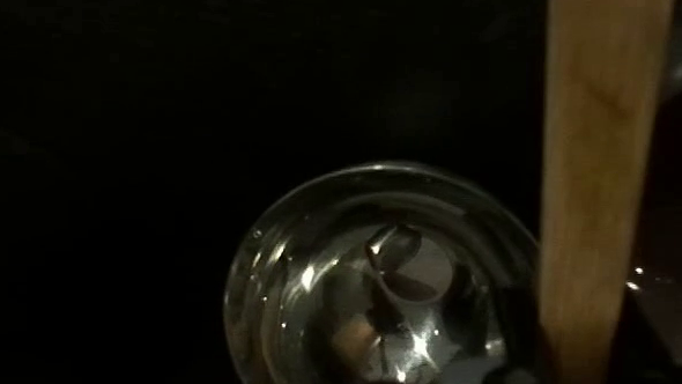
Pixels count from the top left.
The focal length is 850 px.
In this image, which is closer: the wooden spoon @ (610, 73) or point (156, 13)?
Closer: the wooden spoon @ (610, 73)

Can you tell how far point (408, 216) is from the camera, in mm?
Its depth is about 310 mm.

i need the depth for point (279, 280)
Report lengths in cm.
Approximately 30.7 cm.

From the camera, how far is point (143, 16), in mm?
Its depth is about 343 mm.

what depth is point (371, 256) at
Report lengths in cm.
32.2 cm, roughly.

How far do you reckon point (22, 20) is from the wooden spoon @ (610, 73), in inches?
Straight line: 11.5 in.

